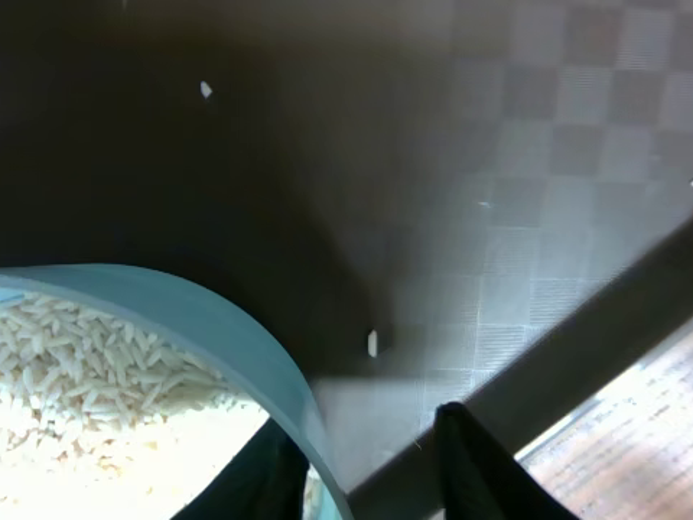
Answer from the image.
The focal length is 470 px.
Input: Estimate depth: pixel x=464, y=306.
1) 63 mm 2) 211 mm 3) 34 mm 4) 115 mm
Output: 4
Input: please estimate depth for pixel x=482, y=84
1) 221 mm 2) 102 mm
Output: 2
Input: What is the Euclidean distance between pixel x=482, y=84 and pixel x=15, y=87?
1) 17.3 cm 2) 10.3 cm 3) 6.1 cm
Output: 2
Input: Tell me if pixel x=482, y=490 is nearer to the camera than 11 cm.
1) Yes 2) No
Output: 1
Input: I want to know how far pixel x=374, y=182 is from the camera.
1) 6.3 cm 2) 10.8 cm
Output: 2
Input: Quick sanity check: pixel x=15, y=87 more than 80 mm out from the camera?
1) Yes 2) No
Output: 1
